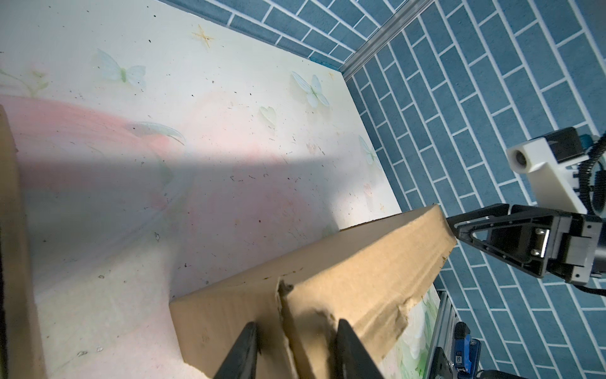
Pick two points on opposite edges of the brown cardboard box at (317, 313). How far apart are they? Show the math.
Actual size ≈ 25.8 cm
Endpoints: (192, 365), (444, 261)
Size in the image = sqrt((444 - 192)^2 + (365 - 261)^2) = 273 px
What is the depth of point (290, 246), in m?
0.306
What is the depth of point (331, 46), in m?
0.580
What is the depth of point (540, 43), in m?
0.451
